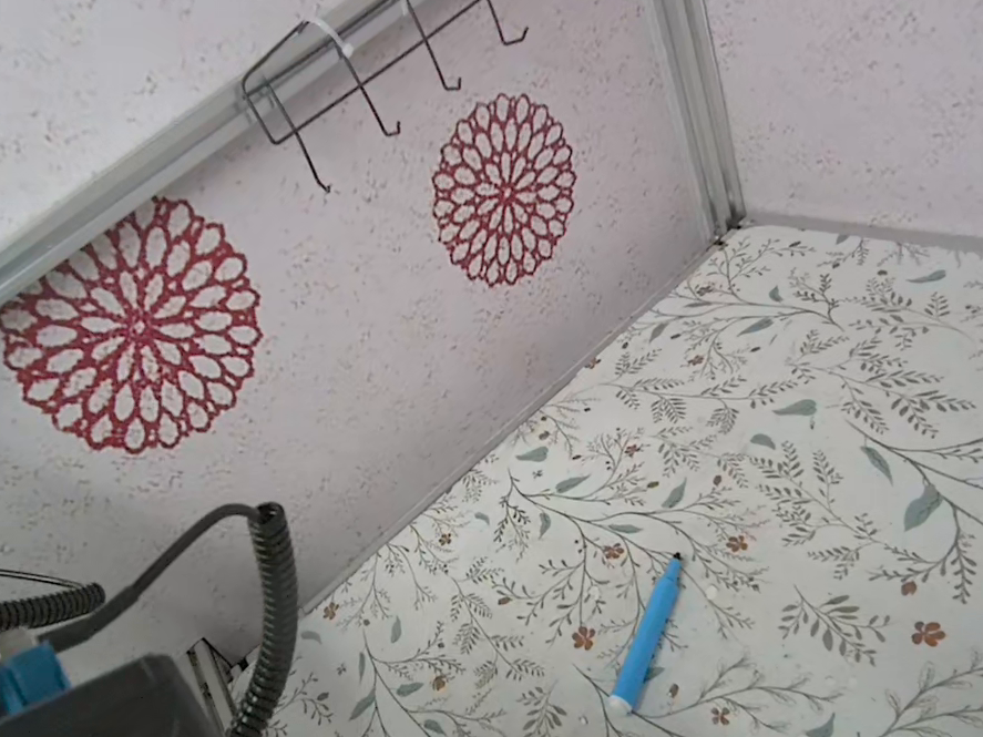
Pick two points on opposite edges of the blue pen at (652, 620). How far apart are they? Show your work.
Physical size ≈ 11.7 cm
Opposite edges: (620, 711), (676, 556)
Size in pixels = √((676 - 620)² + (711 - 556)²) = 165 px
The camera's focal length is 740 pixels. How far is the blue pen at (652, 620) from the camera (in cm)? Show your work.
Depth = focal length × physical size / size in pixels = 740 × 11.7 / 165 = 52.5 cm
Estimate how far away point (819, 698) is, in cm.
43.3
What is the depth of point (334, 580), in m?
0.799
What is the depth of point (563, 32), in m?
0.717
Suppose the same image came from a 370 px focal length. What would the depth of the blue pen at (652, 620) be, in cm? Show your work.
Depth = focal length × physical size / size in pixels = 370 × 11.7 / 165 = 26.2 cm
